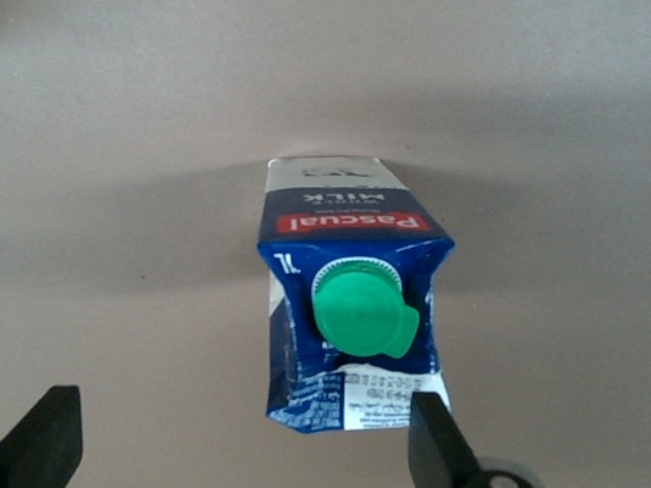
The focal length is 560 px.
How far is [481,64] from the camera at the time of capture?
37.0cm

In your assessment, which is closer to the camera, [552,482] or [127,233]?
[127,233]

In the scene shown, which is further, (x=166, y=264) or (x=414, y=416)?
(x=166, y=264)

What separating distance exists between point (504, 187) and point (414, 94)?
92 millimetres

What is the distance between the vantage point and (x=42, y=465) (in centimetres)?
12.4

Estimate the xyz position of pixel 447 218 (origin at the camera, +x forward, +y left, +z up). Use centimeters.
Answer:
(40.0, -8.5, 1.9)

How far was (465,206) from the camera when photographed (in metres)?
0.398

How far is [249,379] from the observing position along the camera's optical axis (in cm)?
42.8

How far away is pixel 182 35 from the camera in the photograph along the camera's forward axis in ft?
1.146

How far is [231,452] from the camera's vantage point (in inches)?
17.57

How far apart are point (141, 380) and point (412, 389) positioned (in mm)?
282

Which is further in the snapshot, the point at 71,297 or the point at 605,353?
the point at 605,353

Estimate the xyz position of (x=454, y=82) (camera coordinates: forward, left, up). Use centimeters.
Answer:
(37.2, -8.5, 10.7)

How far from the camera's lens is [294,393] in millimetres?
201

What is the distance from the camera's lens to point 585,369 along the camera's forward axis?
44.4 cm

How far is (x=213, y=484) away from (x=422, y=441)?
0.362 m

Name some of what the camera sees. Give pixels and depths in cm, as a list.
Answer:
- dark blue carton (349, 277): 19.3 cm

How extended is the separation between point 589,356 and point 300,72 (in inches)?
11.88
